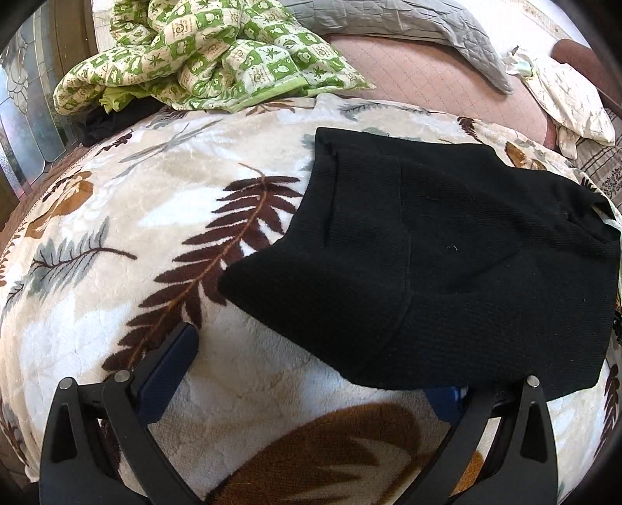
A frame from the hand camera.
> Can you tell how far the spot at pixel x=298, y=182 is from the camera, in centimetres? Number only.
18.3
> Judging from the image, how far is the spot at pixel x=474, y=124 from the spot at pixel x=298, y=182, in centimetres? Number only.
43.3
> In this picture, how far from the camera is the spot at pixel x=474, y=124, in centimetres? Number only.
32.9
